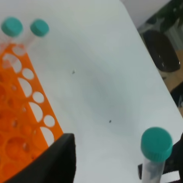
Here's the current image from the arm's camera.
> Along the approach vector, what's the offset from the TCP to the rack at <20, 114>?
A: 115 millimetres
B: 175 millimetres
B: 175 millimetres
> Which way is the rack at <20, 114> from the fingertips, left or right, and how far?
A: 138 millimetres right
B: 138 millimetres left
B: 138 millimetres left
